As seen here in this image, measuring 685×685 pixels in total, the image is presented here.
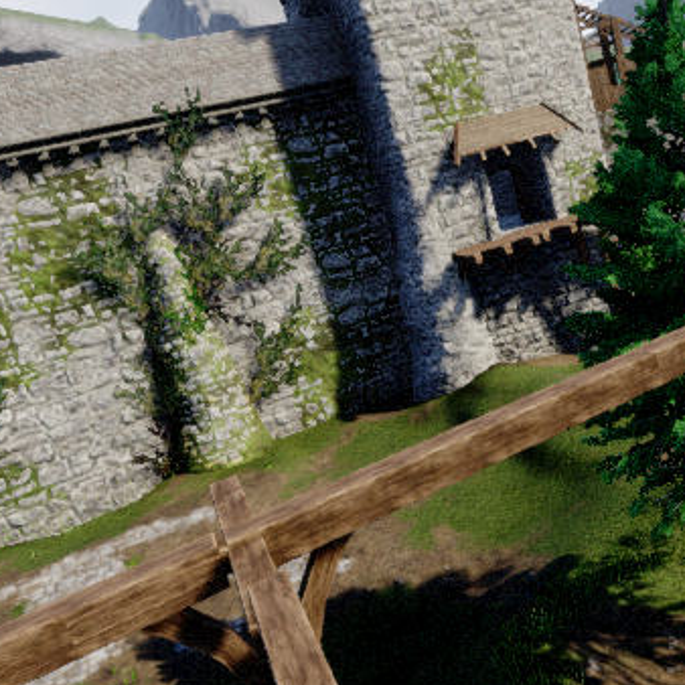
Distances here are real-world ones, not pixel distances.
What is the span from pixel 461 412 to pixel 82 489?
14594 mm

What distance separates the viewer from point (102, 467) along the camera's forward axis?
26.5 metres

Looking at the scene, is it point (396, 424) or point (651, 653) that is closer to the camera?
point (651, 653)

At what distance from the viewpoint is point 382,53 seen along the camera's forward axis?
2406 centimetres

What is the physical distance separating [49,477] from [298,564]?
11.9 metres

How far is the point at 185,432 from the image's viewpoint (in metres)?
26.5

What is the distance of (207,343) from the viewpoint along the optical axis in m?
26.0

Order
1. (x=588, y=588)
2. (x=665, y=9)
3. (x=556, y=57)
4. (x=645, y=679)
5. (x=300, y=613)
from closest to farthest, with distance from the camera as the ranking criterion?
1. (x=300, y=613)
2. (x=665, y=9)
3. (x=645, y=679)
4. (x=588, y=588)
5. (x=556, y=57)

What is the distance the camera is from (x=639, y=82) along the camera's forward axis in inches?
352

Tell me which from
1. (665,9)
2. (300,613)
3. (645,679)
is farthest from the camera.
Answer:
(645,679)

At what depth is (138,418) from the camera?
2659cm

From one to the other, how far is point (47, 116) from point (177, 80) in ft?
15.2

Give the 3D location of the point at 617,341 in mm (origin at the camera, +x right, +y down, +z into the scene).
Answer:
(4368, -25, 9852)

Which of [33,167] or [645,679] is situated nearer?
[645,679]

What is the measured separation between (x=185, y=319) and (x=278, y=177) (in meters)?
6.81

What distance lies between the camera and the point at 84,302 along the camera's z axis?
25.4 meters

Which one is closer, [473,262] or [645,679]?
[645,679]

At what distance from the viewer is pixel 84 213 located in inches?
983

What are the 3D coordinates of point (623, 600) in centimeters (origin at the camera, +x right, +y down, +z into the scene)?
(563, 512, 1278)

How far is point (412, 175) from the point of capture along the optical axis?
25.1 metres

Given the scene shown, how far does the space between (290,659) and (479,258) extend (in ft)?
71.7

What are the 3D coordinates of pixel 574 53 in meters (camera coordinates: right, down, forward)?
(10.13, -12.63, 26.35)

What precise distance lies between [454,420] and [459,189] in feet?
30.5
